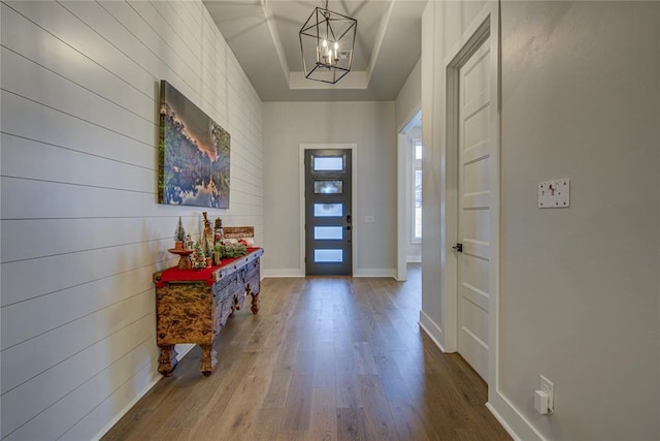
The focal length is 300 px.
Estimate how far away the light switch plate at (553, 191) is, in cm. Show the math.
Edge pixels: (537, 193), (570, 193)
Physical size: about 13.4 cm
Size in the image = 570 - 537 = 33 px
Distance = focal length * physical size / size in the image = 300 * 13.4 / 33 = 121.8 cm
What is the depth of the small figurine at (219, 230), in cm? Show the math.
Edge pixels: (218, 217), (219, 242)
Physical size: about 23.6 cm
Size in the image = sqrt((219 - 218)^2 + (242 - 217)^2) = 25 px
Distance = focal length * physical size / size in the image = 300 * 23.6 / 25 = 283.2 cm
